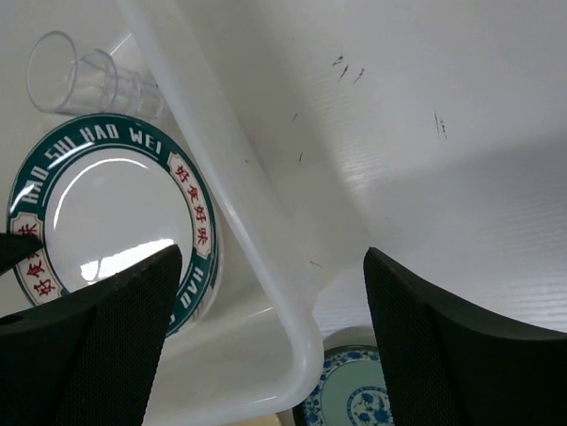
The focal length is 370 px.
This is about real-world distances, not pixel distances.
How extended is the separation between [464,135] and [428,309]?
0.230 m

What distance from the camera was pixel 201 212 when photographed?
0.290 metres

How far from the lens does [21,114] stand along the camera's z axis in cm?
46.0

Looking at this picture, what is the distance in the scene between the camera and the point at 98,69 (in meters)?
0.293

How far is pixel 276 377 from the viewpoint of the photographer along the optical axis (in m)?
0.229

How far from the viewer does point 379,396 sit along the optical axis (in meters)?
0.333

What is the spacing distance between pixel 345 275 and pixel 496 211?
0.132 m

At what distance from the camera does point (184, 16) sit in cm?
35.0

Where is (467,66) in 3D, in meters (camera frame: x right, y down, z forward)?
(0.136, -0.108, 0.267)

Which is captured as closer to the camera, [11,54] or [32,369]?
[32,369]

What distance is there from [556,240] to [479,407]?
0.258m

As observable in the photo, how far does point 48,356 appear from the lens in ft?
0.223

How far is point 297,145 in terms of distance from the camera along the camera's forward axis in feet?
1.077

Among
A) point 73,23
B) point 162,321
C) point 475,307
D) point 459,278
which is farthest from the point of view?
point 73,23

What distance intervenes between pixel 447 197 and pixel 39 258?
1.176ft

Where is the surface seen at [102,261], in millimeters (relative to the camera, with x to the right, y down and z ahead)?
(-162, 44, 330)

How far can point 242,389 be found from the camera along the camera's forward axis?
0.794ft

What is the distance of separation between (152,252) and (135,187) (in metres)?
0.058

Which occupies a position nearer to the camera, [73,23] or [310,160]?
[310,160]

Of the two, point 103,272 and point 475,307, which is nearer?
point 475,307

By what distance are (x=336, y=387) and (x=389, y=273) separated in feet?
0.912

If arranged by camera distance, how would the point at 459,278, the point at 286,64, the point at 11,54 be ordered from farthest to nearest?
the point at 11,54
the point at 286,64
the point at 459,278

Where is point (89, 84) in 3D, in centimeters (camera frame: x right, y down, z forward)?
(-15.3, -10.2, 28.8)
